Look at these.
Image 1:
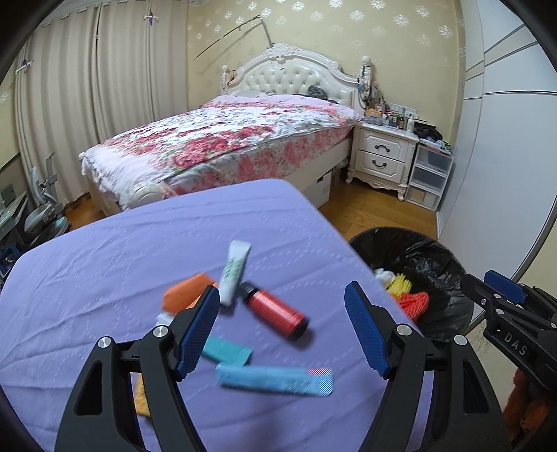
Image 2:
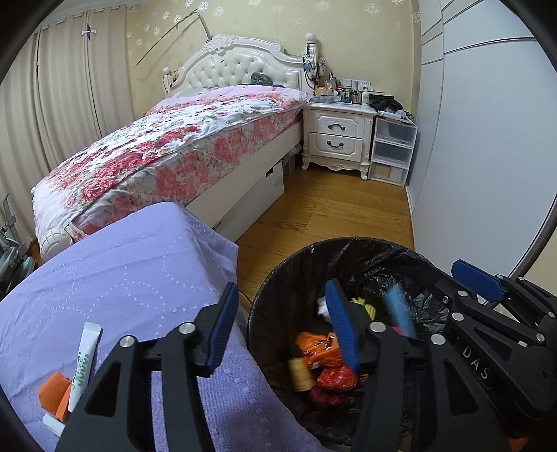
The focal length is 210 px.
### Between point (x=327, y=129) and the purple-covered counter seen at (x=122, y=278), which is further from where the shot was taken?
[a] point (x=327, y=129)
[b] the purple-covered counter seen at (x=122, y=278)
a

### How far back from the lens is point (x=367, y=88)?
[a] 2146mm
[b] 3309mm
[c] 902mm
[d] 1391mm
d

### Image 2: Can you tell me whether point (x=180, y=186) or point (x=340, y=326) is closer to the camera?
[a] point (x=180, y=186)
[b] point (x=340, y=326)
b

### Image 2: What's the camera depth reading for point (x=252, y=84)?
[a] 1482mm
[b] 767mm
a

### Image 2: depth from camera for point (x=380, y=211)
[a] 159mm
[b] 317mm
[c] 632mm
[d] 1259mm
d

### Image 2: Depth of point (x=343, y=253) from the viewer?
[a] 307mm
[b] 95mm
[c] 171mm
a

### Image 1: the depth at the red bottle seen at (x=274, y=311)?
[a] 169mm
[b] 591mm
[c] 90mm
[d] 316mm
a

